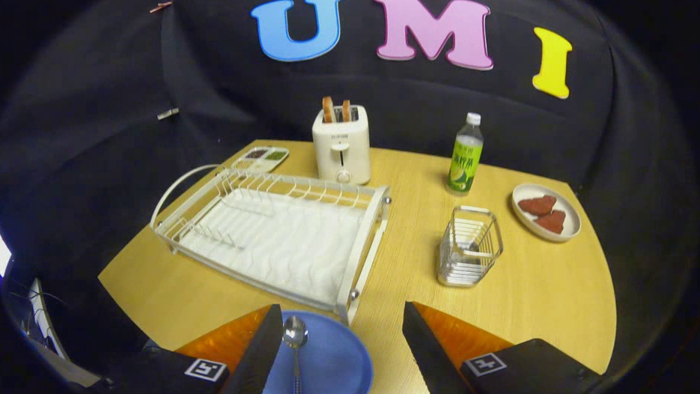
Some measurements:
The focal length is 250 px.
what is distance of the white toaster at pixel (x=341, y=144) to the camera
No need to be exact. ~49 centimeters
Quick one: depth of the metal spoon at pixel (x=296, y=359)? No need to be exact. ~23 centimeters
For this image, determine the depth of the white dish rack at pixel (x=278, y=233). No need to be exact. ~44 centimeters
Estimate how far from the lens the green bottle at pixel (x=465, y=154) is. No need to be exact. ~47 centimeters
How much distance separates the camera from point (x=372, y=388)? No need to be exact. ~21 centimeters
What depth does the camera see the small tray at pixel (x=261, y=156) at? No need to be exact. ~71 centimeters
